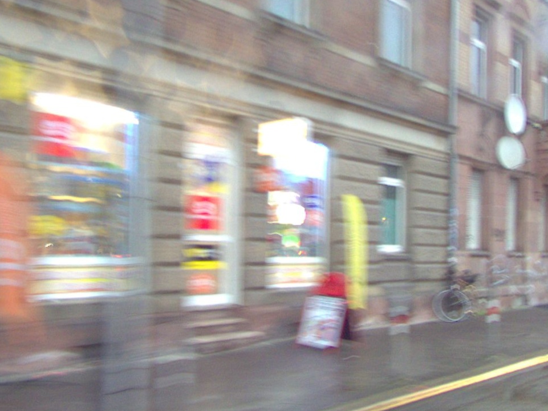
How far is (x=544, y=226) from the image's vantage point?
1688 cm

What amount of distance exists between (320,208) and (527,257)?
8.40 meters

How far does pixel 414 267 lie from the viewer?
1181 cm

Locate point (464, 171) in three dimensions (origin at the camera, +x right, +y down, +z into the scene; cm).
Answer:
(428, -70, 1347)

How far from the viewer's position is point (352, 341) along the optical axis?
8866 millimetres

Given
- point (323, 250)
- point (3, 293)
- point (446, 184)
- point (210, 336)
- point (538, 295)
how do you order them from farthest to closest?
point (538, 295) > point (446, 184) > point (323, 250) > point (210, 336) > point (3, 293)

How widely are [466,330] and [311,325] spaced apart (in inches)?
137

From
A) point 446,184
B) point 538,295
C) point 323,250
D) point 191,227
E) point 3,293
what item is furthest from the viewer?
point 538,295

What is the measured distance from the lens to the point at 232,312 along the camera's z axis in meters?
8.52

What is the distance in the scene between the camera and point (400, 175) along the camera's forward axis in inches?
474

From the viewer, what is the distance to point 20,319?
5488 mm

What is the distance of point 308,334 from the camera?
839 centimetres

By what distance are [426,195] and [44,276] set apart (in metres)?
8.18

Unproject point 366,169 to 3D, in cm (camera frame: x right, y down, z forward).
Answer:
(167, -61, 1062)

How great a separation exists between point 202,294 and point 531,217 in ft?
36.9

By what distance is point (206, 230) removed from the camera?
8327mm

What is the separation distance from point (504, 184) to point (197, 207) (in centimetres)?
966

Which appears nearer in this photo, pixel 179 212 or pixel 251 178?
pixel 179 212

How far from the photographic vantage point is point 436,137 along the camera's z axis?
12.6m

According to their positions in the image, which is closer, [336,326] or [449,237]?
[336,326]

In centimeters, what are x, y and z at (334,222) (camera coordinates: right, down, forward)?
(104, 30, 1008)

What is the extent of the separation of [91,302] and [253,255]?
272cm

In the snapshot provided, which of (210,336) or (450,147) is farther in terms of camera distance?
(450,147)
